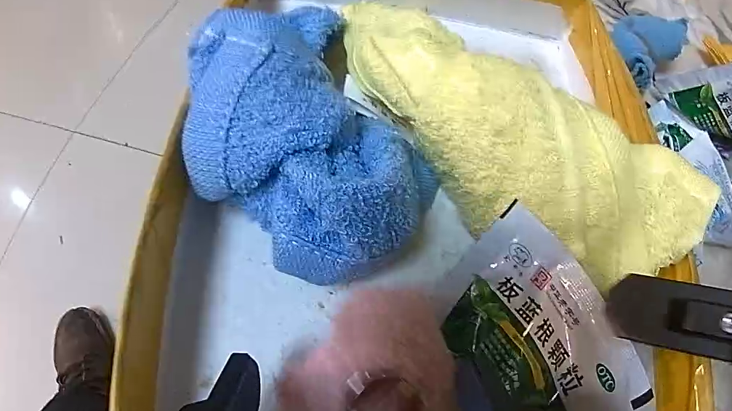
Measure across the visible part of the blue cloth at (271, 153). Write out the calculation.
True size ≈ 5.7 cm
Endpoints: (201, 196), (351, 106)
Apparent size = √((351 - 201)² + (196 - 106)²) = 175 px
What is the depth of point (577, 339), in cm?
13.1
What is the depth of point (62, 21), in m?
0.800
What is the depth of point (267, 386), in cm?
14.4
